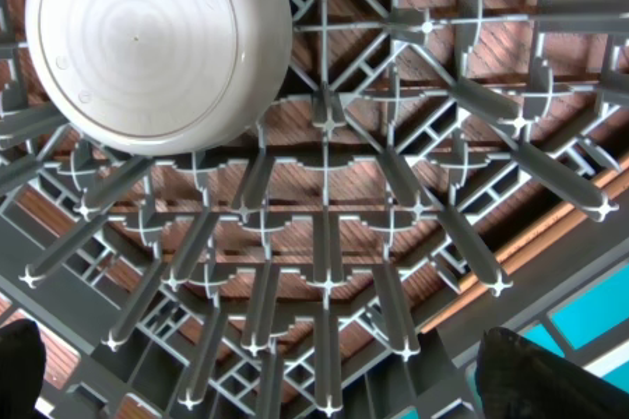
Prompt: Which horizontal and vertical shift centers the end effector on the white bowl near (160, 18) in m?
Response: 0.039 m left / 0.053 m up

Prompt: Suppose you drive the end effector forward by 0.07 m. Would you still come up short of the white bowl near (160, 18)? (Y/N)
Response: Y

